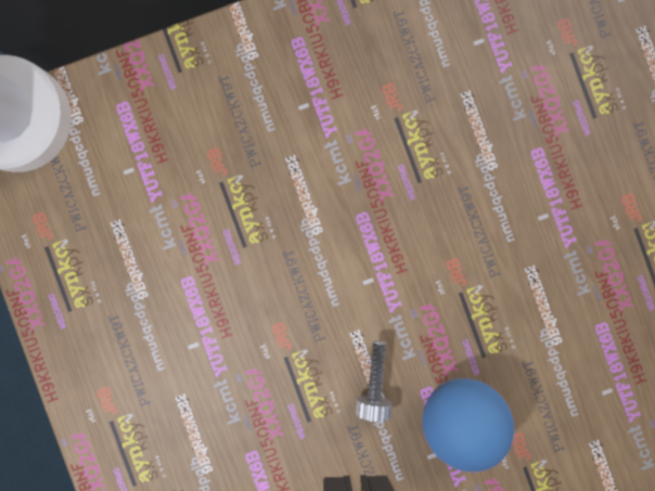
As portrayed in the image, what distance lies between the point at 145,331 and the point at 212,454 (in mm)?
117

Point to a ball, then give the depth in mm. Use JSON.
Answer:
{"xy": [467, 425], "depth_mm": 330}

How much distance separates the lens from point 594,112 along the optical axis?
1.303ft

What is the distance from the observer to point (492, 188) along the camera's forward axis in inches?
15.57

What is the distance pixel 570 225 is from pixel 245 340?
286 millimetres

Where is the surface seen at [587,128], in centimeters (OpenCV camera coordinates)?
(21.5, -9.7, 39.7)

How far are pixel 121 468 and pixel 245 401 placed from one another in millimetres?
117

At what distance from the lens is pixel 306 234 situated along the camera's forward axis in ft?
1.289

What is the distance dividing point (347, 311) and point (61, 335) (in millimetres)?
239

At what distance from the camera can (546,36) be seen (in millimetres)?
397

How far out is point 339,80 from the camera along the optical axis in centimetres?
39.4

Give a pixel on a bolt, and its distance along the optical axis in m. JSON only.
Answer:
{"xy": [374, 399], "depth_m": 0.373}

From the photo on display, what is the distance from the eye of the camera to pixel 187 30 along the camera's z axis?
1.288ft

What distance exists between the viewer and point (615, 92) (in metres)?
0.398

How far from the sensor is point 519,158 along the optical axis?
0.396 meters

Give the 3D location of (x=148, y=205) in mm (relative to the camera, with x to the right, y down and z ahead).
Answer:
(-149, -33, 391)
